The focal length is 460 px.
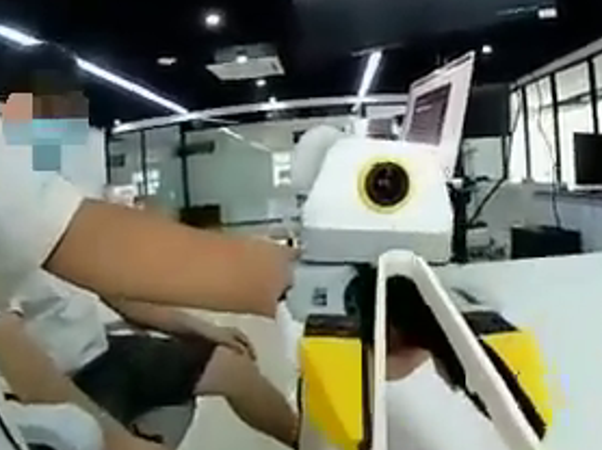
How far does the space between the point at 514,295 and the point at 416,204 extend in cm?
33.0

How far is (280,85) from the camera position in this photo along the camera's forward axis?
5.61 m

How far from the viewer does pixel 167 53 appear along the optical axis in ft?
15.52

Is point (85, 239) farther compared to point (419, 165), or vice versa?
point (85, 239)

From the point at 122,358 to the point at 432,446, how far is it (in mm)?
805

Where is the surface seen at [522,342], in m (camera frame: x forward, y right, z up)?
(0.145, 0.079, -0.042)

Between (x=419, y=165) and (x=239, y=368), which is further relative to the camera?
(x=239, y=368)

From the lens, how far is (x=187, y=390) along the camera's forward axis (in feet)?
3.00

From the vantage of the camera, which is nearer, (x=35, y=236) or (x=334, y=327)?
(x=334, y=327)

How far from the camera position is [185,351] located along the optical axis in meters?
0.95

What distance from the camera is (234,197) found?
5624 millimetres

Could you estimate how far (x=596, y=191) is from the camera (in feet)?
7.60

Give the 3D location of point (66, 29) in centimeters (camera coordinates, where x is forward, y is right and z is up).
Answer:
(386.5, -242.1, 198.6)

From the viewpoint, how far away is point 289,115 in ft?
18.08

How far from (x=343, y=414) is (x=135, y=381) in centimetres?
84.2

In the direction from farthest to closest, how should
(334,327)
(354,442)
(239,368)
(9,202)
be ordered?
(239,368) → (9,202) → (334,327) → (354,442)

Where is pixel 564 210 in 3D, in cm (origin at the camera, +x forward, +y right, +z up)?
(236.7, 153.6, 10.7)

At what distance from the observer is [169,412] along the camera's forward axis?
86.2cm

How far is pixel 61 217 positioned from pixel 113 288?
0.266ft

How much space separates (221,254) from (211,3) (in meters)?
4.06

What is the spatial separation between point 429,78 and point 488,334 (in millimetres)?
886

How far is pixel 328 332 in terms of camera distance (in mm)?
151

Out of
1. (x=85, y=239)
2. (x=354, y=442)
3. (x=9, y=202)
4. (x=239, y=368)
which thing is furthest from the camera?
(x=239, y=368)
